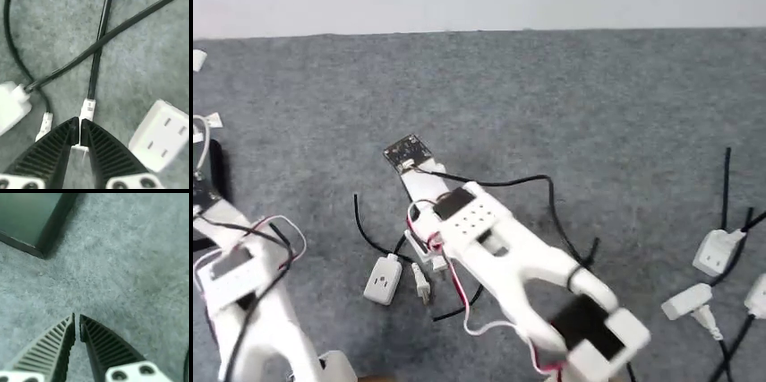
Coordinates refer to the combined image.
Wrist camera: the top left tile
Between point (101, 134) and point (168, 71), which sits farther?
point (168, 71)

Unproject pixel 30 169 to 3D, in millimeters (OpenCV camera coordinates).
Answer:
(-29, 34, 81)

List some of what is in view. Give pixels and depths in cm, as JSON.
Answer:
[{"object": "white two-prong plug", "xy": [87, 108], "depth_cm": 15.7}, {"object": "white multi-outlet cube", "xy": [163, 136], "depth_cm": 14.1}]

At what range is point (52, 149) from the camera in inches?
3.82

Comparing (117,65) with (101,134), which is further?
(117,65)

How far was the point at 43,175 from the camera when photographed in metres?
0.080

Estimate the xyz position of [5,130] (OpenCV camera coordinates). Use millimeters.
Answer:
(-71, 29, 141)

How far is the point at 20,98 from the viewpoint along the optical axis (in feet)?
0.458

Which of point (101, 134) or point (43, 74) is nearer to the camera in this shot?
point (101, 134)

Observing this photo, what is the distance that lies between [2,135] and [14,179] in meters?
0.102

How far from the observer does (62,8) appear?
153 mm

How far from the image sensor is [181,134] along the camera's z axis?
14.0 centimetres

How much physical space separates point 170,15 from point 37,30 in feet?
0.377

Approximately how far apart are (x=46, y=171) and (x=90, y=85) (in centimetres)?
8.9

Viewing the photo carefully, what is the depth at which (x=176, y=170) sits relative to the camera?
0.551 ft

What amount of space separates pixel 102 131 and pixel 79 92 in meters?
0.055

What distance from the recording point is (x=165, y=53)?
159mm

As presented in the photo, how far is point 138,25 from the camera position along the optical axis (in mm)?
156
